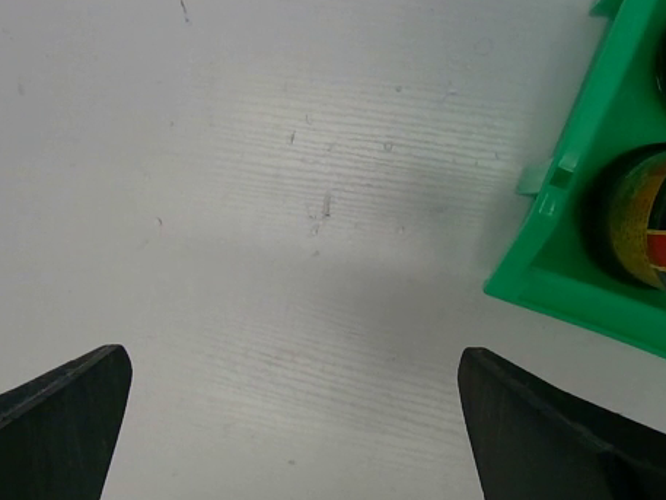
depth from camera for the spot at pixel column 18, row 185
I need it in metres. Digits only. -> 0.335
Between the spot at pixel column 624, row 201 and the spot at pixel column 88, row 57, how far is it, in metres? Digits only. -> 0.282
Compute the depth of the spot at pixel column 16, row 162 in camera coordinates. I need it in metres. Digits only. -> 0.334
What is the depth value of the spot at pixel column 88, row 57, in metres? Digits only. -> 0.321
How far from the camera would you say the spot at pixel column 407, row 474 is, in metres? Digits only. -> 0.313
